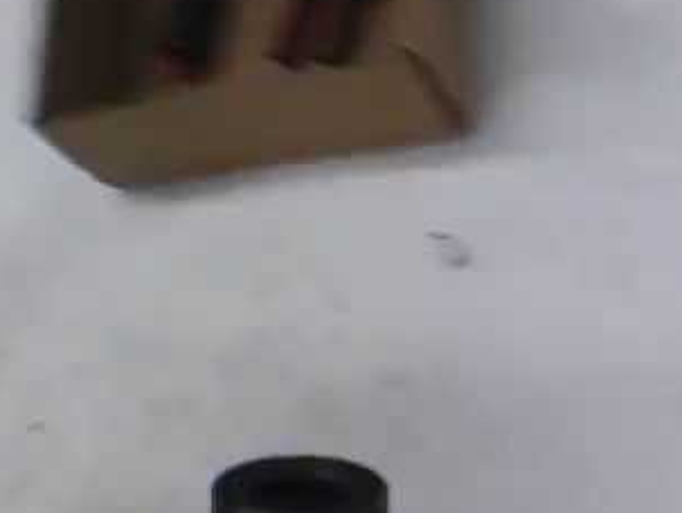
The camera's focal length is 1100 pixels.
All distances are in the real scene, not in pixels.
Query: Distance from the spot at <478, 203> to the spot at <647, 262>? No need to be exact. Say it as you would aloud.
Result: six centimetres
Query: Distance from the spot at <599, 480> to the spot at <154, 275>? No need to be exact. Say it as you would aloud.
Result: twenty centimetres
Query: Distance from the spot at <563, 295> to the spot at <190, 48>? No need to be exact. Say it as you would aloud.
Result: nineteen centimetres
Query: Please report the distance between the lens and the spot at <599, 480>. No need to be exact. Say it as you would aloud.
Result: thirty-three centimetres
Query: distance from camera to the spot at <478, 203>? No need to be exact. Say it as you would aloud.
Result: thirty-eight centimetres
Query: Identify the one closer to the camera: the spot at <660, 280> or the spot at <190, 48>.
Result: the spot at <660, 280>
